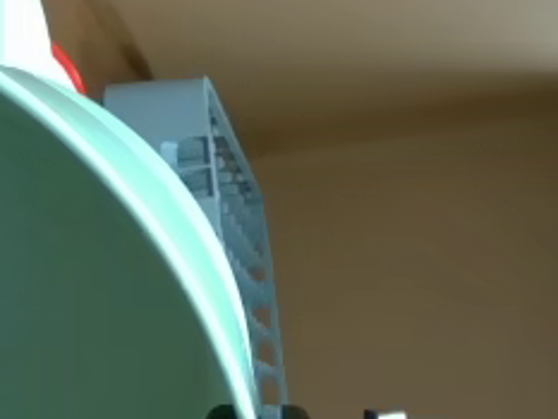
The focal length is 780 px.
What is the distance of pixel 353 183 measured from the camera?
1.199 m

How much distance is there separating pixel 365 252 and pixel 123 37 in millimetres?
534

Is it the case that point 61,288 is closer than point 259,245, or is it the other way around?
point 61,288

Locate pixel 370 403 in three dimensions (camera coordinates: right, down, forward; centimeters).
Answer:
(13.0, 27.9, 114.2)

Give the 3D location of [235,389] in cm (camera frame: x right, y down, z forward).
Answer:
(-0.5, 1.9, 8.4)

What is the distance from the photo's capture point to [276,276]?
1188 mm

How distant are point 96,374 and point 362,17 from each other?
2.507 feet

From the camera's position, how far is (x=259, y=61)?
0.904 m

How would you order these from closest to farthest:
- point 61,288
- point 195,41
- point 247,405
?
point 247,405
point 61,288
point 195,41

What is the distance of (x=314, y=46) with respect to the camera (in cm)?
88.9

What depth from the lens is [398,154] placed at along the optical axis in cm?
119.7

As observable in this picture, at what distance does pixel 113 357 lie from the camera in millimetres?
125

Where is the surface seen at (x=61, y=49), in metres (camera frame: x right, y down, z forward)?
(-0.177, -0.130, 0.622)

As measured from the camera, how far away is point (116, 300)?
0.397 ft

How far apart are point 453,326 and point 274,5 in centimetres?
57.9

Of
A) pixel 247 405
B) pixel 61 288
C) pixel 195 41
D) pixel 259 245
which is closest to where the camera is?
pixel 247 405

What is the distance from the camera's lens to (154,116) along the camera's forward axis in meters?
0.731

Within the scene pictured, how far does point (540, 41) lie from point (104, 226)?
0.934 meters

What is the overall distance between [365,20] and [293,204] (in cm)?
41.8

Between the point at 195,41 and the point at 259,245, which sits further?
the point at 259,245

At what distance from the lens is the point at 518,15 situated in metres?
0.888

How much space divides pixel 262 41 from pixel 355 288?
457 millimetres

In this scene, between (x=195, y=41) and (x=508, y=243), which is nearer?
(x=195, y=41)
